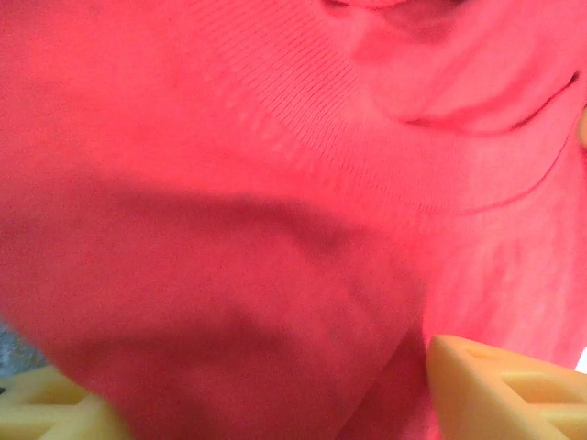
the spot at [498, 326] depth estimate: 12.4cm
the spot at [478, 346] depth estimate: 8.2cm
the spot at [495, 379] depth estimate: 6.7cm
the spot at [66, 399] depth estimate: 6.9cm
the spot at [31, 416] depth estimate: 5.9cm
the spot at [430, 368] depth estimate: 9.2cm
